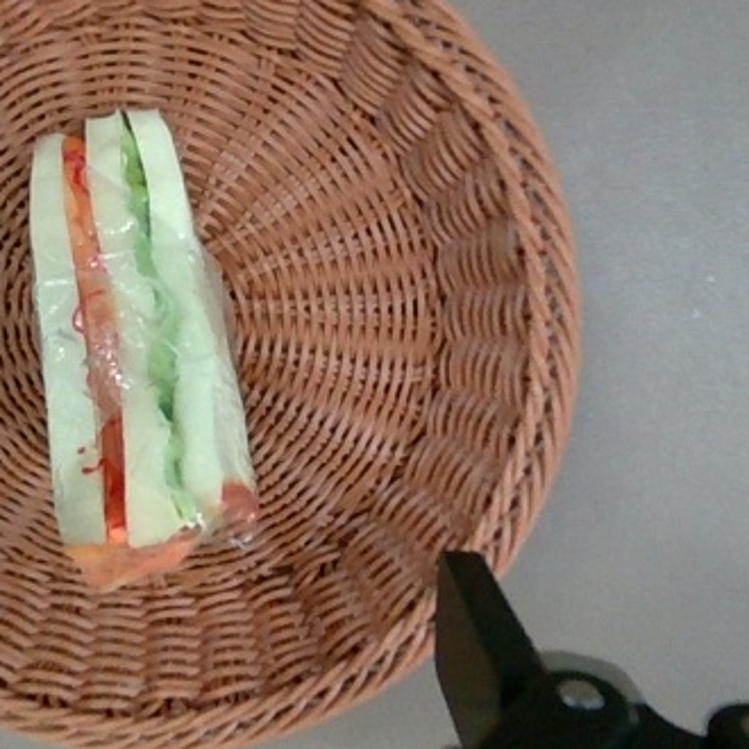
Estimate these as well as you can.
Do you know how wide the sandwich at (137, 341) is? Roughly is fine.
Around 0.05 m across.

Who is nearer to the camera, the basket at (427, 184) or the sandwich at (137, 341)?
Should be the sandwich.

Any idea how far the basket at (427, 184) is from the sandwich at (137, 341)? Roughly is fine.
About 0.12 m, straight-line.

